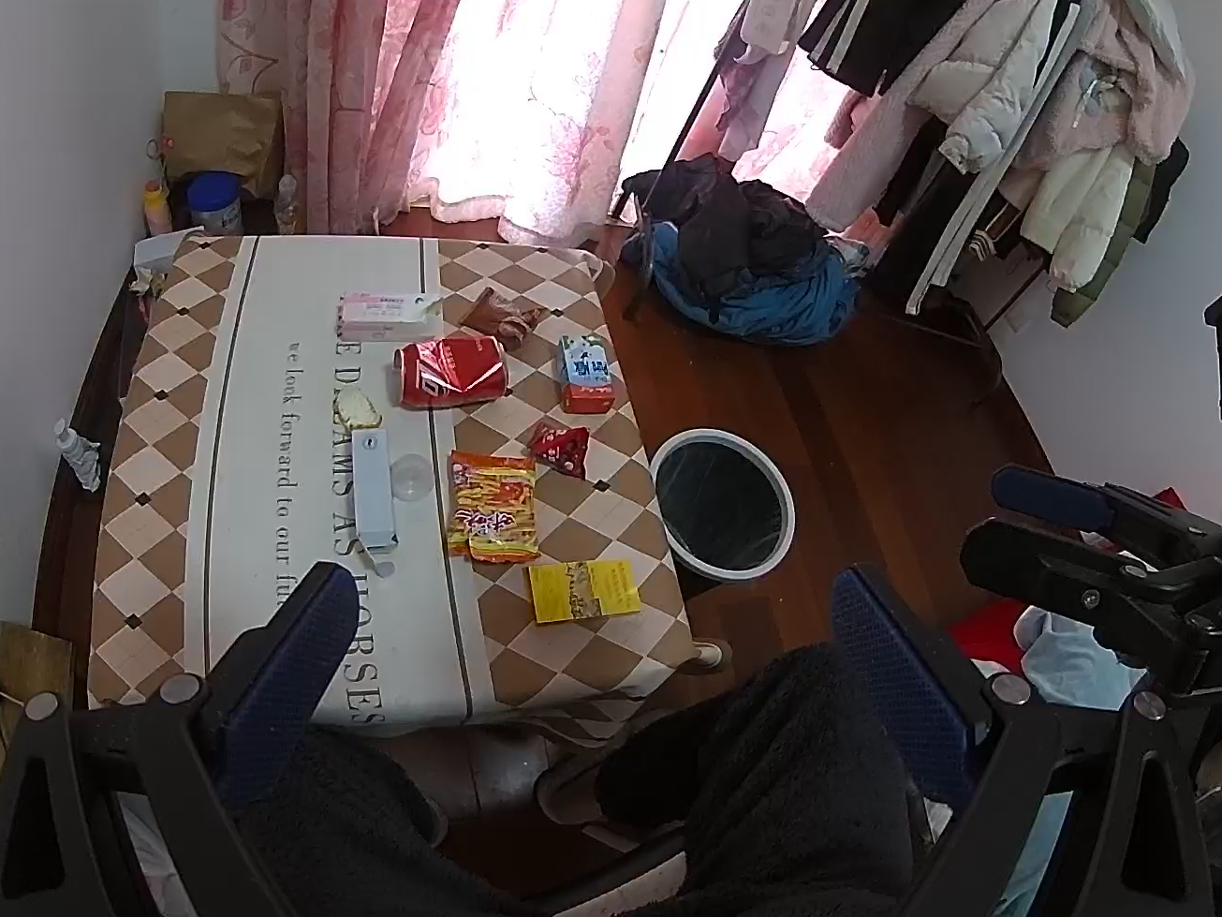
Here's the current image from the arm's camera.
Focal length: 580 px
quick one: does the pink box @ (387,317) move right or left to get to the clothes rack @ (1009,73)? Right.
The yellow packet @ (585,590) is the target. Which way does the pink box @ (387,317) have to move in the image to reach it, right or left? Right.
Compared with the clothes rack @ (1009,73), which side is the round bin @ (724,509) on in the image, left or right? Left.
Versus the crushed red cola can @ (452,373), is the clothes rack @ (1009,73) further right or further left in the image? Right.
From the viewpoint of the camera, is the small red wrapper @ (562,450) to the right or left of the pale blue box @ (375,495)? Right.
